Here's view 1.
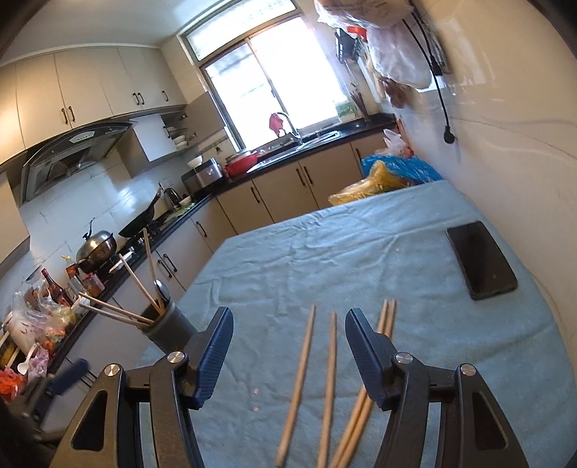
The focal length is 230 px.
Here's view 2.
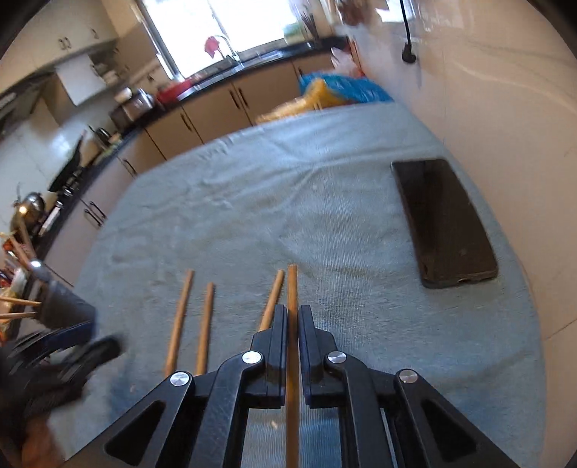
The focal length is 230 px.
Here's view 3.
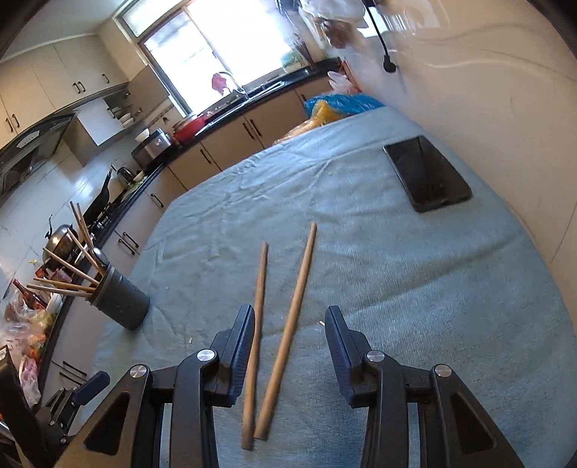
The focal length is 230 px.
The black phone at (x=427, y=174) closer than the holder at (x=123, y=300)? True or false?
True
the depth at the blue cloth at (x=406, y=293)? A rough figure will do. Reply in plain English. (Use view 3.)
Maybe 17 cm.
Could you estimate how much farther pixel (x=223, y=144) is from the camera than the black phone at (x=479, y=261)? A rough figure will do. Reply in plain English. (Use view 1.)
That's about 185 cm.
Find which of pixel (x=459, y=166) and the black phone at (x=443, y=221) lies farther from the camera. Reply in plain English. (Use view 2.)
Looks like pixel (x=459, y=166).
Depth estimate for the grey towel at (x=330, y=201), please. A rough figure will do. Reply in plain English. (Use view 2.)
That's 25 cm.
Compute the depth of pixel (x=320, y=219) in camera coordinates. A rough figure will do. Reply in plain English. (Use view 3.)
Estimated at 29 cm.
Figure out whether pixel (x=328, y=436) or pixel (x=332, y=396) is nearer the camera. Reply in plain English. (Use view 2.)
That would be pixel (x=332, y=396).
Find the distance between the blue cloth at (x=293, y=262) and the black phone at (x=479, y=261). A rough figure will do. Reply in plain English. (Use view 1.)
Straight line: 35 cm.
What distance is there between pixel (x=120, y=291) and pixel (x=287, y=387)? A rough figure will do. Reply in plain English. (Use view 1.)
Approximately 103 cm.
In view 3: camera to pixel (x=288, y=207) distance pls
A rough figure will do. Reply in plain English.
That's 34 cm.
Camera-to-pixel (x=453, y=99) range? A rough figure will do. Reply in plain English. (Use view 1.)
Close to 42 cm.
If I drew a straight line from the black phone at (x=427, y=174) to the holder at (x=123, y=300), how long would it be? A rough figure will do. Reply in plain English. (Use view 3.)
I get 48 cm.
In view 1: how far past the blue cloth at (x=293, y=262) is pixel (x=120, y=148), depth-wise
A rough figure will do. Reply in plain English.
Something like 99 cm.
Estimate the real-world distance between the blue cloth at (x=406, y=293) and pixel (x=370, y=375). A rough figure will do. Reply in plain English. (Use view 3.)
The distance is about 12 cm.
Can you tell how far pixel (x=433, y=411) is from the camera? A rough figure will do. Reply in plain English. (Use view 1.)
About 13 cm.
